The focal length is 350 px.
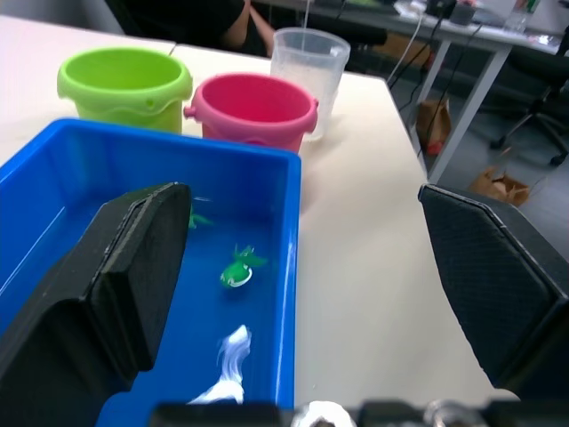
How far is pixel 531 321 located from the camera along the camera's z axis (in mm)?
59

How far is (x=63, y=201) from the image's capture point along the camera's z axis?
263 mm

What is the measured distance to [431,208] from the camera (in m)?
0.091

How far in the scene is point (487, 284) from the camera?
0.225 feet

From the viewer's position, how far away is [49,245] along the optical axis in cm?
24.1

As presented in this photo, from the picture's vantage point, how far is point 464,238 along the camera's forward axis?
2.99 inches

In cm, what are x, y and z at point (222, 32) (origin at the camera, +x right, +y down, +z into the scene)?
(-14.2, -43.0, 82.8)

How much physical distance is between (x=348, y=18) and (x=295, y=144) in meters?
0.938

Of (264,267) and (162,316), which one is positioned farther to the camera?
(264,267)

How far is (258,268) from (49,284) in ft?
0.659

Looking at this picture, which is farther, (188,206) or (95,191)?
(95,191)

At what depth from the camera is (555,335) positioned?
57 mm

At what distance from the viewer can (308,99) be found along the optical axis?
0.324 meters

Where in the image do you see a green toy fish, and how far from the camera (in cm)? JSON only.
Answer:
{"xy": [236, 269], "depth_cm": 23.9}

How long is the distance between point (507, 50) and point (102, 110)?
118.0cm

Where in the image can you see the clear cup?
(308,67)

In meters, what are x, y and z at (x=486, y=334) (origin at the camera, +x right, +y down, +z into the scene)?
(0.041, 0.024, 0.070)

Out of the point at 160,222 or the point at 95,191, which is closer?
the point at 160,222

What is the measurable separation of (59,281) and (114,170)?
9.91 inches
